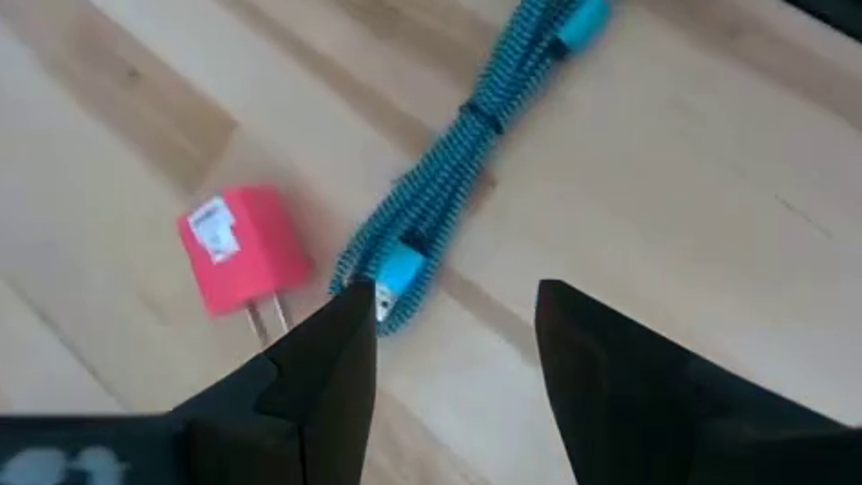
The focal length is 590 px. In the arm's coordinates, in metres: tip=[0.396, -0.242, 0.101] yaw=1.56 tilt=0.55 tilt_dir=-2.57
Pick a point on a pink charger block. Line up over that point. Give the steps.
Pink charger block: at (244, 247)
Spot straight below the gripper: (533, 289)
Error right in the image: about -0.094 m
Error up in the image: about 0.015 m
Image right, in the arm's axes = (cos(yaw), sin(yaw)) = (cos(1.56), sin(1.56)) = (0.011, 1.000)
Image up, in the arm's axes = (-sin(yaw), cos(yaw)) = (-1.000, 0.011)
Move = error right * image right + error up * image up = -0.094 * (0.011, 1.000) + 0.015 * (-1.000, 0.011) = (-0.016, -0.094) m
New position = tip + move = (0.396, -0.242) + (-0.016, -0.094) = (0.380, -0.336) m
Distance to move = sqrt((-0.016)^2 + (-0.094)^2) = 0.095 m
Lined up to begin with (within 0.02 m)? 0.095 >= 0.02, so no
